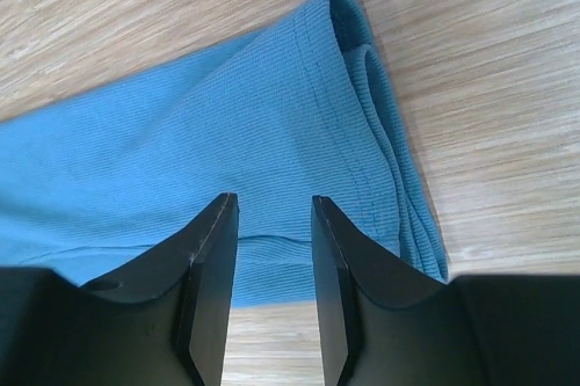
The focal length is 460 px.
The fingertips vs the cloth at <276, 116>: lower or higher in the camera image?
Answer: The fingertips are lower in the camera image.
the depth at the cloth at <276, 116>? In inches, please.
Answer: I'd say 7.5 inches.
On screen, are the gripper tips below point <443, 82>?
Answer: Yes.
